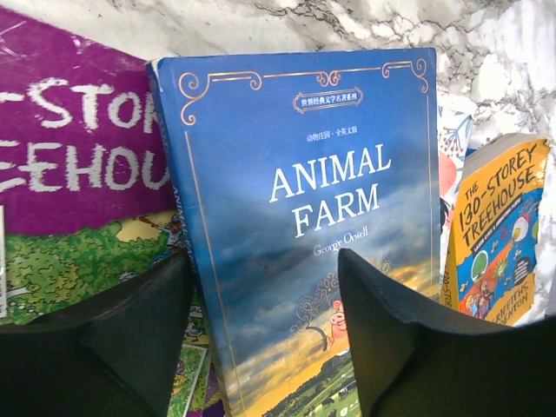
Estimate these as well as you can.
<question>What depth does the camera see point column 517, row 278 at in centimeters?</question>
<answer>About 34.2 centimeters.</answer>
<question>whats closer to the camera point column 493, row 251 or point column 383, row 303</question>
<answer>Point column 383, row 303.</answer>
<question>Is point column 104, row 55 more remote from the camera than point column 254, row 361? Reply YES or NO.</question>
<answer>NO.</answer>
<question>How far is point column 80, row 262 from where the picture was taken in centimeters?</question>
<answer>About 12.4 centimeters.</answer>
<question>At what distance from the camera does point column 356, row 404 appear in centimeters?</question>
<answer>About 19.6 centimeters.</answer>
